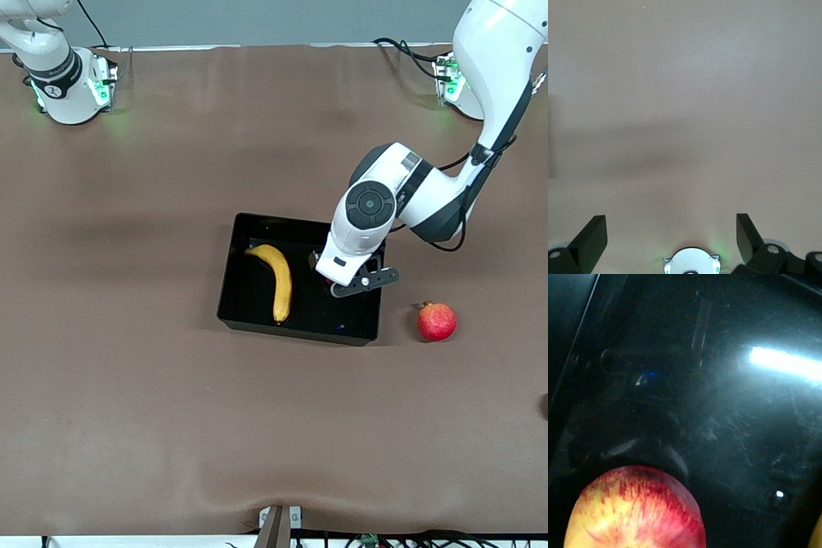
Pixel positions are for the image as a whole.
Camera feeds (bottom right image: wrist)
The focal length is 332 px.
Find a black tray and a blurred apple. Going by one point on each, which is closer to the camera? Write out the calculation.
Black tray: at (808, 366), depth: about 18.3 cm
Blurred apple: at (634, 542), depth: about 14.5 cm
Compare the depths: 14.5 < 18.3
Answer: blurred apple
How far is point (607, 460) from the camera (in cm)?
20.4
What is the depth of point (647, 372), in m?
0.19
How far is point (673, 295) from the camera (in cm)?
17.6
